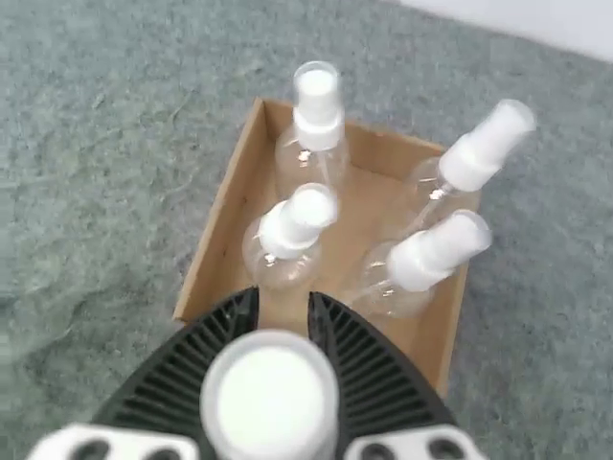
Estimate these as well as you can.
[request] Distance from camera: which is greater, point (x=569, y=241) or point (x=471, y=428)? Reply in plain English.
[reply] Of point (x=569, y=241) and point (x=471, y=428), the more remote from the camera is point (x=569, y=241).
[request] Compared with point (x=440, y=129), is point (x=361, y=360) farther from the camera?
[reply] no
[request] What is the distance between the camera and point (x=543, y=433)? Reply in plain English.
[reply] Point (x=543, y=433) is at a depth of 29.9 centimetres.
[request] When you look at this picture and think about how far things are from the camera, which would you say is nearer, point (x=40, y=405) or point (x=575, y=57)? Reply in plain English.
[reply] Comparing point (x=40, y=405) with point (x=575, y=57), the nearer to the camera is point (x=40, y=405).
[request] Find the real distance, not the image one, between point (x=575, y=57) and point (x=471, y=428). Reply in plain English.
[reply] The actual distance between point (x=575, y=57) and point (x=471, y=428) is close to 36.1 centimetres.
